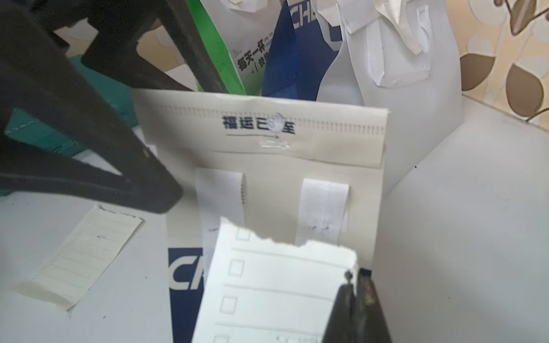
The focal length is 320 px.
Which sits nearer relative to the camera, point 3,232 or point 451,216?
point 451,216

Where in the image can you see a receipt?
(277, 314)

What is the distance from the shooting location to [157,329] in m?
0.380

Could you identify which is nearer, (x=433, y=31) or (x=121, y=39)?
(x=121, y=39)

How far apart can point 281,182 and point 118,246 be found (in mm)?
332

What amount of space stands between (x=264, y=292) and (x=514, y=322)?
0.340 metres

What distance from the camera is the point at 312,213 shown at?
18.5 centimetres

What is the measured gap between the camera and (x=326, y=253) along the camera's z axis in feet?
0.392

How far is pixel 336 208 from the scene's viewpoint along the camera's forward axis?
0.580 ft

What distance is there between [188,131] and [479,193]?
42.6 centimetres

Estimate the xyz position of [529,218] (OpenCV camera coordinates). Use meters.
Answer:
(0.353, 0.065, 0.385)

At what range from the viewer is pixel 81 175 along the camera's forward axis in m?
0.154

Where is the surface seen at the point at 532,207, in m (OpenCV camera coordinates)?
(0.369, 0.053, 0.395)

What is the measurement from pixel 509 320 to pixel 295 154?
330 millimetres

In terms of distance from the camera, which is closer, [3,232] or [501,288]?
[501,288]

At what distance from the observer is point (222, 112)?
6.54 inches

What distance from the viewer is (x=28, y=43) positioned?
12.5 cm

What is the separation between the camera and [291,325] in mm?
127
